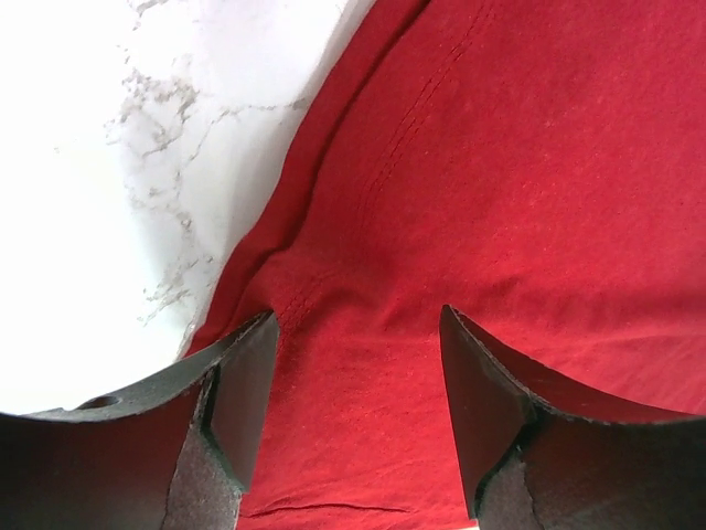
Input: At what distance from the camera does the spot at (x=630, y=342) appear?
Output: about 0.242 m
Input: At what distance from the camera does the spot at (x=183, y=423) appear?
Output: about 0.074 m
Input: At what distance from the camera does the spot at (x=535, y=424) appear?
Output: about 0.068 m
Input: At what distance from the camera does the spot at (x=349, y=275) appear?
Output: about 0.150 m
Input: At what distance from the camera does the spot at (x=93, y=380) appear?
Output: about 0.136 m
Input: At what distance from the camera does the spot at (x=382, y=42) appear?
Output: about 0.120 m
